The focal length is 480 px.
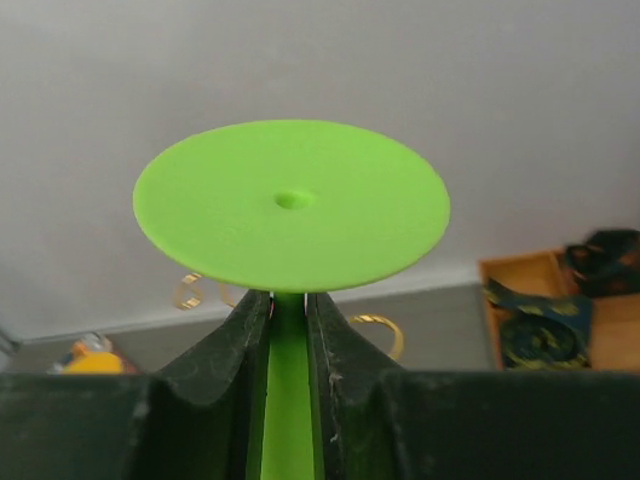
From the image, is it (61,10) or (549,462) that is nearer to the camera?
(549,462)

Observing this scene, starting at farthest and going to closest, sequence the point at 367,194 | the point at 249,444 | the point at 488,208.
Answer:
the point at 488,208 > the point at 367,194 > the point at 249,444

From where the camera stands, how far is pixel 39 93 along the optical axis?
56.5cm

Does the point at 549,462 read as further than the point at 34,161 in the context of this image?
No

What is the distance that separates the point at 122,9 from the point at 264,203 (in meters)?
0.489

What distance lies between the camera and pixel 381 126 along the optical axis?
550 mm

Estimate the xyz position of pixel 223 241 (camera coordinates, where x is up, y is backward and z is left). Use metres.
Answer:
(0.000, -0.096, 0.020)

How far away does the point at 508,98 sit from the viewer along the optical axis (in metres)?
0.513

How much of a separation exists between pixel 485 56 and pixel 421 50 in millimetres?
64

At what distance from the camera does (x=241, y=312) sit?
118mm

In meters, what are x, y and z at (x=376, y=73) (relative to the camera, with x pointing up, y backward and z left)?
(0.178, -0.509, -0.060)

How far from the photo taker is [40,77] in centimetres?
54.9

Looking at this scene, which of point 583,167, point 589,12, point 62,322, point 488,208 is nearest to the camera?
point 589,12

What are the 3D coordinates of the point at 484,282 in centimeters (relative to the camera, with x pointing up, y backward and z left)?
(-5.2, -59.6, -20.2)

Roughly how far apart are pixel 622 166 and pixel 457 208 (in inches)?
7.27

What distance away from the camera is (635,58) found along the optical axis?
1.553 ft

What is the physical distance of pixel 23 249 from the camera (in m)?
0.762

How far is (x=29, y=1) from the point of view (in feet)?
1.611

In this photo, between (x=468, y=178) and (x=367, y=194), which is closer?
(x=367, y=194)

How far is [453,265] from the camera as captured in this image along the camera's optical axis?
0.687 meters

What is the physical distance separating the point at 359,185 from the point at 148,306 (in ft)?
2.609

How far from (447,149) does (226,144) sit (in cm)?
47.9

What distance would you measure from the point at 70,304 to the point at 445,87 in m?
0.740
